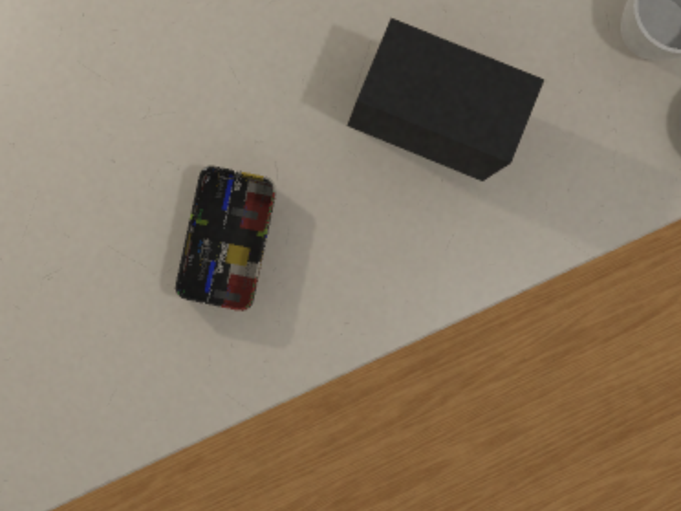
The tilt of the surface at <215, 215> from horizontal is 0°.
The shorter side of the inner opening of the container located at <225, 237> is 56 mm.
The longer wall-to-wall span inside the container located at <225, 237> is 100 mm.
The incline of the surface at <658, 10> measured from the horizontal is 0°.
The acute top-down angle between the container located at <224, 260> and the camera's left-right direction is 78°.
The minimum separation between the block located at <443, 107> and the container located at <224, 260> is 77 mm.
